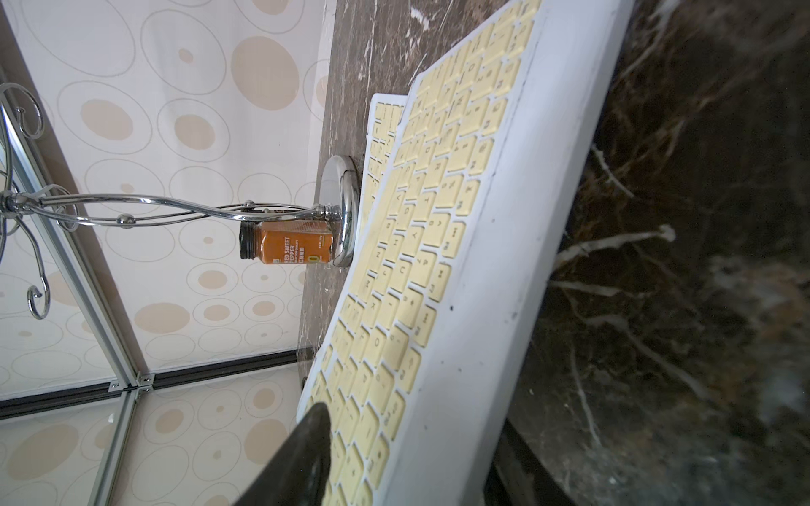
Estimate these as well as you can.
From the image, the width of the orange spice bottle is estimated at 0.05 meters.
Along the camera's viewing axis, the orange spice bottle is 0.35 meters out.
